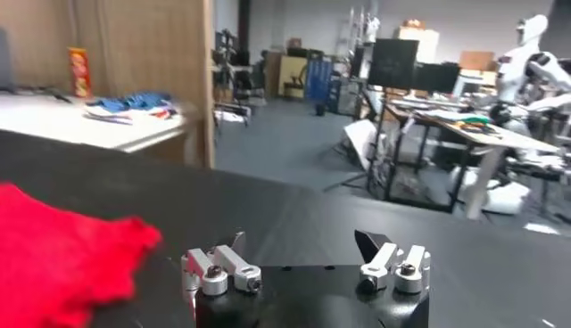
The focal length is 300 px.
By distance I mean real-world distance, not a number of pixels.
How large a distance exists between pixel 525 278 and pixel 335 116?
5504 millimetres

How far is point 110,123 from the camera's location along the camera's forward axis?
37.87 inches

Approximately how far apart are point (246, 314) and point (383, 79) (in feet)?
6.974

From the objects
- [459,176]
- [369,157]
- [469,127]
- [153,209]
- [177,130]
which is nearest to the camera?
[153,209]

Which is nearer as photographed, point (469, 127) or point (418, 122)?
point (469, 127)

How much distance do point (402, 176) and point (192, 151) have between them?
224.3 centimetres

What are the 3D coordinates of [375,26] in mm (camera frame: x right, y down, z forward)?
(1020, -1651, 3382)

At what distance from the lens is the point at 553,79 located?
1991 millimetres

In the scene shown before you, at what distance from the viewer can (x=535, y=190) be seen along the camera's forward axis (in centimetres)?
293.9

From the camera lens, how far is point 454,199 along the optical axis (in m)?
2.149

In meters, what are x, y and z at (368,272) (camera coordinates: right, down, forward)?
(0.042, 0.054, 0.154)

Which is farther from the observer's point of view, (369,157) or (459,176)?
(369,157)

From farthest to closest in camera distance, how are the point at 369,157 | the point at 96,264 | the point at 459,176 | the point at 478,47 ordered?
the point at 478,47 → the point at 369,157 → the point at 459,176 → the point at 96,264

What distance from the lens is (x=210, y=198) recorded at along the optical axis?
1.786 ft

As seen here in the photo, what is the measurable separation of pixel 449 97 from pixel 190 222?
3.909m

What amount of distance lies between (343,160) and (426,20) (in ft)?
14.570

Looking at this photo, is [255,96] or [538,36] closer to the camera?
[538,36]

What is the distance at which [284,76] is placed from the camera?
689.1cm

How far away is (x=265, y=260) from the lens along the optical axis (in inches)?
15.67

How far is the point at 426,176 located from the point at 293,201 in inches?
115.76

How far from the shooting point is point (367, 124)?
336.3 cm

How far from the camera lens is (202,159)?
1.299 metres

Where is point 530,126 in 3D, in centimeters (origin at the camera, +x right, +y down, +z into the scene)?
(181.9, -31.9, 217.3)
